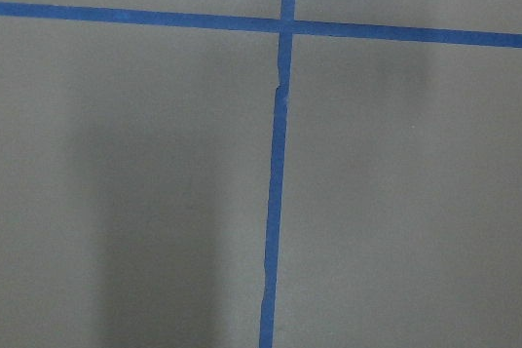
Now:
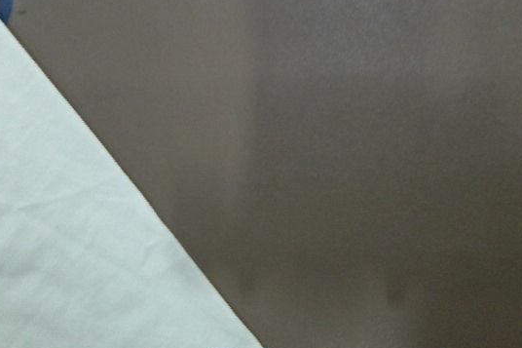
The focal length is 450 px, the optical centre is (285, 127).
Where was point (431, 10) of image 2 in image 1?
[61, 75]
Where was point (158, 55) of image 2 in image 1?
out of view
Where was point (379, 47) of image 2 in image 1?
[25, 98]
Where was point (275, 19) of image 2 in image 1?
out of view
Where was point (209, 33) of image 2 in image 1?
out of view
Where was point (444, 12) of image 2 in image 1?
[69, 77]
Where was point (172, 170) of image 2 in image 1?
out of view
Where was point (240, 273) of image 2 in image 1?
out of view
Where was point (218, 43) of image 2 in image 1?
out of view
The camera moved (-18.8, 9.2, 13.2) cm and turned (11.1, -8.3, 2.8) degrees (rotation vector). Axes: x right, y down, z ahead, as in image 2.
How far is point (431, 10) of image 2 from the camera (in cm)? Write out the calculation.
Match in image 1: (61, 75)
Lens distortion: small
Corrected for the turn = (61, 75) rotated by (-11.1, 8.3, -2.8) degrees = (138, 172)
Shift in x = 138 - 431 = -293 px
Pixels from centre = 138 - 285 = -147 px
Depth = (focal length * move right - pixels from centre * move ahead) / shift = (450 * (-18.8) - (-147) * 13.2) / (-293) = (-8460 - (-1940.4)) / (-293) = -6519.6 / (-293) = 22.3 cm
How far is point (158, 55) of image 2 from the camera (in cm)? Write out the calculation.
Match in image 1: out of view, so can't triangulate
Depth: about 23.8 cm
